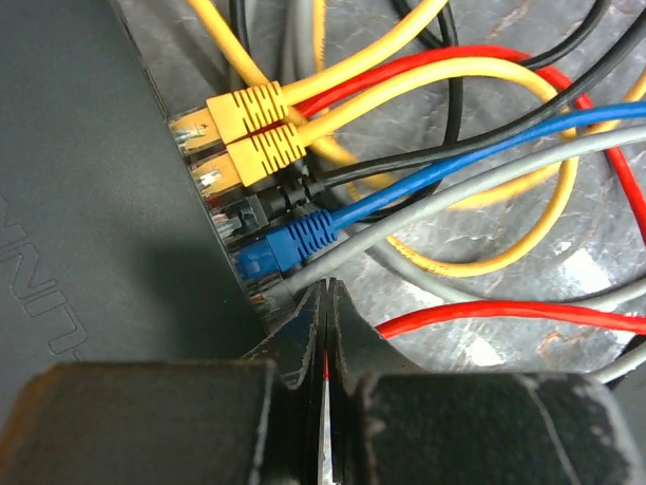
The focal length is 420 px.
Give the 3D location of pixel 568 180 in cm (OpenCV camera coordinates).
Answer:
(10.7, -2.7, 17.7)

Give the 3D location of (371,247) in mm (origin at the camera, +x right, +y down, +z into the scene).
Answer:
(18, 2, 158)

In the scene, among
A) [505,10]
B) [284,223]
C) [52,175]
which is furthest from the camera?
[505,10]

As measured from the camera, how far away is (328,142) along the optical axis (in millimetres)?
145

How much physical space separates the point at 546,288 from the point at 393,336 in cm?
8.1

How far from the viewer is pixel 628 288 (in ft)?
0.68

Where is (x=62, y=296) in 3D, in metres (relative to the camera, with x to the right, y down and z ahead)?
(-0.075, 0.016, 0.121)

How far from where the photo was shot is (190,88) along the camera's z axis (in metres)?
0.15

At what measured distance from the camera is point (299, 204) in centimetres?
14.1

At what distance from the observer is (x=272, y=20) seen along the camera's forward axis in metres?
0.15

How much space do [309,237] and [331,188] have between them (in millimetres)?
21

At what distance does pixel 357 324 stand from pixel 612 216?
0.557 feet

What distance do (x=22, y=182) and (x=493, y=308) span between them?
169 millimetres

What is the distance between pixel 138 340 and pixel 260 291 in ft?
0.13

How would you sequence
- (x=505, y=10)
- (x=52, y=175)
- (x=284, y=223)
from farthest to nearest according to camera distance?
(x=505, y=10)
(x=284, y=223)
(x=52, y=175)

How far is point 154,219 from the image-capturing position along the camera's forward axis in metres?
0.12

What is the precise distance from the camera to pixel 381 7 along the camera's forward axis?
16.4 centimetres

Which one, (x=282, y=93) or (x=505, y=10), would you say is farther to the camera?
(x=505, y=10)

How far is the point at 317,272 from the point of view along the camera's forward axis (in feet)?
0.47

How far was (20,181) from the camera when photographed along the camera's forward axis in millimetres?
115

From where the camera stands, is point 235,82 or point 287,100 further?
point 235,82

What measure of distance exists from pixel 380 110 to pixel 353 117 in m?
0.04

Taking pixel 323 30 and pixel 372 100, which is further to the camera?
pixel 323 30
